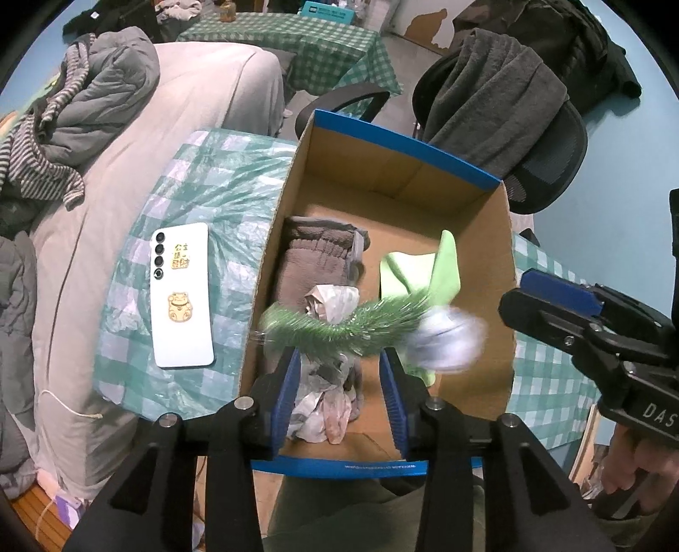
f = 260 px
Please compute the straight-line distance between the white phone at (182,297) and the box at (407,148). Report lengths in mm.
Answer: Approximately 287mm
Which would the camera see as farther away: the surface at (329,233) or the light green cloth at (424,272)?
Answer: The light green cloth at (424,272)
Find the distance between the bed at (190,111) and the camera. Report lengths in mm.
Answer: Approximately 562mm
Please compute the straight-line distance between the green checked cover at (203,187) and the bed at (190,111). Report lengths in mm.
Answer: Approximately 564mm
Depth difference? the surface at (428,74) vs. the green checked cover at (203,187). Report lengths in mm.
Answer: Approximately 161mm
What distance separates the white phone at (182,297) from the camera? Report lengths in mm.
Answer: Approximately 248mm
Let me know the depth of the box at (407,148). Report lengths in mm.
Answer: Approximately 237mm
